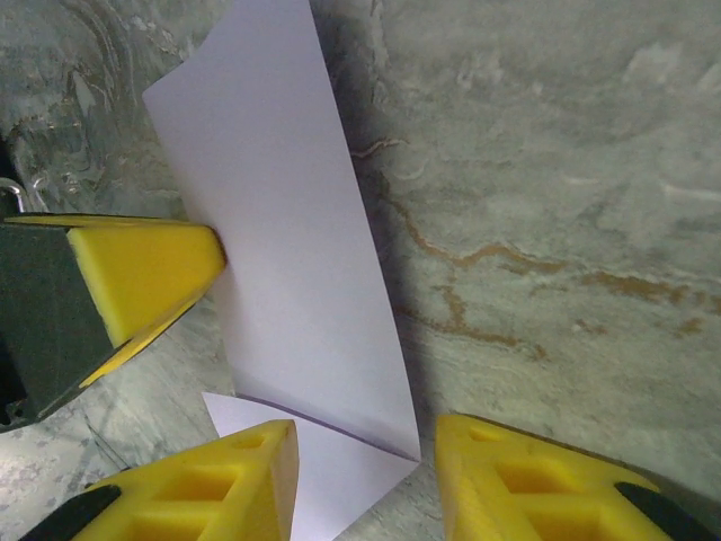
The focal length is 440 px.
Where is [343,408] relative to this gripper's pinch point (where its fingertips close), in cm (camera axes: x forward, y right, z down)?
(2.9, -0.6, 0.3)

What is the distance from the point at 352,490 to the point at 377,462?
23mm

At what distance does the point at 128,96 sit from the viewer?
157mm

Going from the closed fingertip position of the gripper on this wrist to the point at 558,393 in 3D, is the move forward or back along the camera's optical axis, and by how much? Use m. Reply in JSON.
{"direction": "back", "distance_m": 0.019}

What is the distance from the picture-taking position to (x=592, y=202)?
61 millimetres

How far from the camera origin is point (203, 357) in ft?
0.637

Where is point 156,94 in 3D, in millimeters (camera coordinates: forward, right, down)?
(138, -65, -56)

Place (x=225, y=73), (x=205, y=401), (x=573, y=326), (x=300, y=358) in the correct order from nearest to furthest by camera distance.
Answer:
(x=573, y=326) < (x=225, y=73) < (x=300, y=358) < (x=205, y=401)

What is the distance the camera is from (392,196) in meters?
0.086

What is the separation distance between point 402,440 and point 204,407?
0.146 m

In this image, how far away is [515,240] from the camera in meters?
0.071

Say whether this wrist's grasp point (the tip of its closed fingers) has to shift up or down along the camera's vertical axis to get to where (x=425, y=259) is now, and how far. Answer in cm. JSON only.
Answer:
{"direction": "up", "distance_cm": 3.8}

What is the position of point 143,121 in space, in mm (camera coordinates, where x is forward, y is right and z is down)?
(155, -77, -53)

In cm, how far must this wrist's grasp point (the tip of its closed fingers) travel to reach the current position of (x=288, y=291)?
4.6

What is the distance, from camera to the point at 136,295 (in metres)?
0.123

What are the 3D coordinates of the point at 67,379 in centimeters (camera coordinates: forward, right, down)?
(12.5, -8.4, 3.1)

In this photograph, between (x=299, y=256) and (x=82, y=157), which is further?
(x=82, y=157)

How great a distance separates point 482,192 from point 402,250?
0.022 meters

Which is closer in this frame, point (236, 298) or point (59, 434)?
point (236, 298)

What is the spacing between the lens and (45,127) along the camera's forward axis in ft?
0.834

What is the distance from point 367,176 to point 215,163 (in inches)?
2.30

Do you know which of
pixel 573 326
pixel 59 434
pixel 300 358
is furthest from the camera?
pixel 59 434

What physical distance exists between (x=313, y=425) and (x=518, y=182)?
99mm

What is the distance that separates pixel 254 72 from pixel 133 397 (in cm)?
32.1

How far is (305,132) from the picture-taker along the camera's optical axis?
0.094 meters

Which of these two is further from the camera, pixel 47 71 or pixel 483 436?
pixel 47 71

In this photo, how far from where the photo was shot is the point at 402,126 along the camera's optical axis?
0.257 feet
